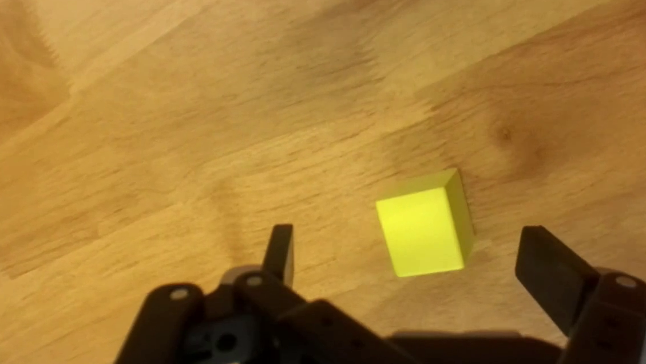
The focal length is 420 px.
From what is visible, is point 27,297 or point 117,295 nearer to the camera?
point 117,295

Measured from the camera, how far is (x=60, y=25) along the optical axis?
22.4 cm

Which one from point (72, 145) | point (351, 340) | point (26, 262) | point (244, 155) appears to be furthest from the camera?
point (26, 262)

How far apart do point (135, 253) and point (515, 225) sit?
207 mm

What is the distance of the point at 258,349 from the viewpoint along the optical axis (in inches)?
4.58

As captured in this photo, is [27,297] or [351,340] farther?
[27,297]

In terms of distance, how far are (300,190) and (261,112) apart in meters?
0.042

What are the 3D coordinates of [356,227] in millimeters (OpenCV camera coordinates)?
(16, 22, 203)

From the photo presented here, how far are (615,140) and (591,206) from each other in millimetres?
27

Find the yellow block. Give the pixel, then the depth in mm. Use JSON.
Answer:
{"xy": [423, 234], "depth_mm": 157}

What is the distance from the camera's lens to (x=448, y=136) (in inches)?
7.08

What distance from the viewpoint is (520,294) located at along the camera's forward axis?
18.8cm

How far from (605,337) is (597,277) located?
4.3 cm

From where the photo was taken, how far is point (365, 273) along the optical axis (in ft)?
0.681

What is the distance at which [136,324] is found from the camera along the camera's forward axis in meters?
0.096

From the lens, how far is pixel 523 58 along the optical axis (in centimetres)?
16.5

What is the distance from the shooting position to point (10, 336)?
0.304 meters

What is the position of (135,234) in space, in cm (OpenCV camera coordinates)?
(-10.9, 3.1, 24.5)
